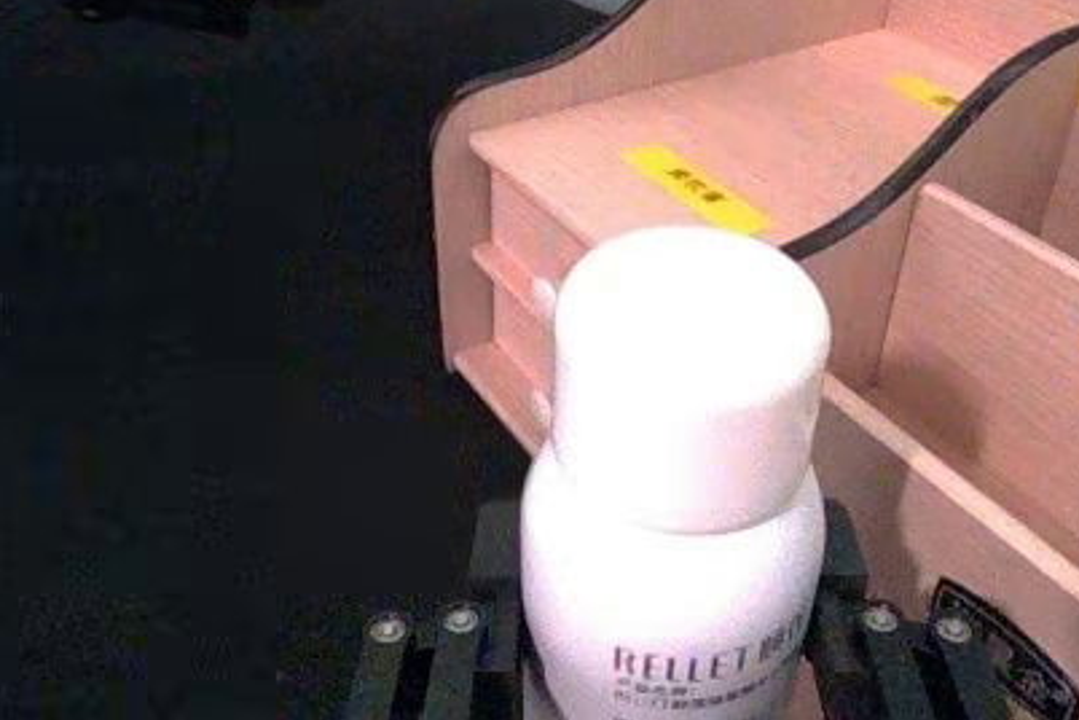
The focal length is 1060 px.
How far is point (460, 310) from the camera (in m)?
0.327
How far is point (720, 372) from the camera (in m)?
0.114
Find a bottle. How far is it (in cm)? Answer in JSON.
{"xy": [669, 517], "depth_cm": 12.1}
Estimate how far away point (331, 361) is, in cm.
34.0
